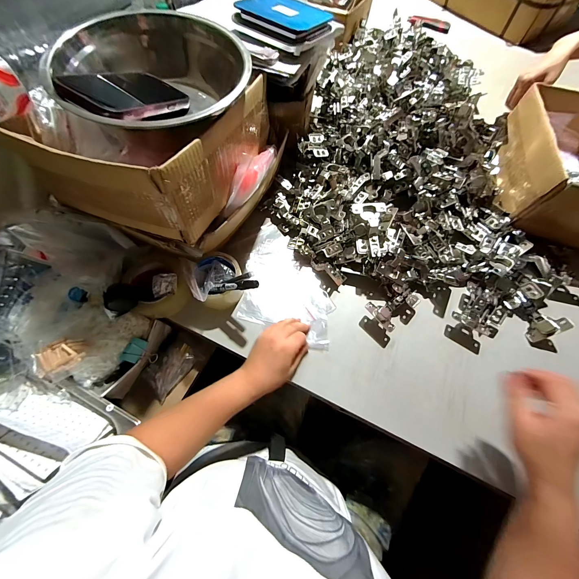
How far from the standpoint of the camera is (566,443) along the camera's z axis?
0.274 meters

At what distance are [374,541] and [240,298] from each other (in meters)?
0.506

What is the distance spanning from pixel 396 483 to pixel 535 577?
10.64 inches

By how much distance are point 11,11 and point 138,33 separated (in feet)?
0.481

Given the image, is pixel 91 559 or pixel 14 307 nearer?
pixel 91 559

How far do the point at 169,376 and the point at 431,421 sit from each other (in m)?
0.457

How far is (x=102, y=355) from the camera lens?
433mm

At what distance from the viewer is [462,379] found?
44.0 centimetres

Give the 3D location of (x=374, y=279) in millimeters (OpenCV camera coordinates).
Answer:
(161, -19, 496)

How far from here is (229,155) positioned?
0.386 m

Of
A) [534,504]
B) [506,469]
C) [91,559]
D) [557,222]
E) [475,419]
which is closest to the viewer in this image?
[91,559]

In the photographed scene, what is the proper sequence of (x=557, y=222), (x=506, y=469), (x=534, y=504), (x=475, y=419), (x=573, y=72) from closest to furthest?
1. (x=534, y=504)
2. (x=506, y=469)
3. (x=475, y=419)
4. (x=557, y=222)
5. (x=573, y=72)

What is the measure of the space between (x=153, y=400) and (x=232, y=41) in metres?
0.595

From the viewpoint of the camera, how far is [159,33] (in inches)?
14.09

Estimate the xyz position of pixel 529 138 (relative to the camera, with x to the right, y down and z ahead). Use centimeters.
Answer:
(49.3, -30.9, 53.6)

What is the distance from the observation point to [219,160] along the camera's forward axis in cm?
36.6

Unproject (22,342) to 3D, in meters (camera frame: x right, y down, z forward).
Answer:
(-0.438, 0.087, 0.430)

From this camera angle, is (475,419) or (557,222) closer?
(475,419)

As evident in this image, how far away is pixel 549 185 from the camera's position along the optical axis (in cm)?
46.2

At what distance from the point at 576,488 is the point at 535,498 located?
3.9cm

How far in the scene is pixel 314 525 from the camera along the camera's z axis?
0.283 m

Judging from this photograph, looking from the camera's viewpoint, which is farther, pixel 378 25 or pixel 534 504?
pixel 378 25

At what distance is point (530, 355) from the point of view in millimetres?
454
